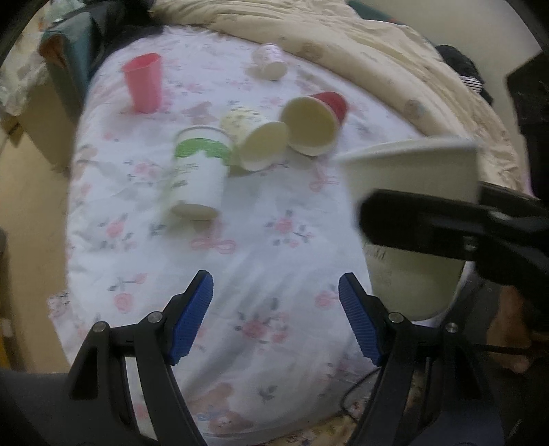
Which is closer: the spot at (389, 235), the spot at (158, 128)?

the spot at (389, 235)

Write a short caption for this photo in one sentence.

A black gripper holds a pale object above a floral cloth with several small cup-like objects on it.

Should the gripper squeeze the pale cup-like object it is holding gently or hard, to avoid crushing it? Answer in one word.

Gently

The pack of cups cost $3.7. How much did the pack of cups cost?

$3.7

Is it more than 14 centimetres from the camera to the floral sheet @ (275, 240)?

yes

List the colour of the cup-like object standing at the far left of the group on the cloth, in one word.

Pink

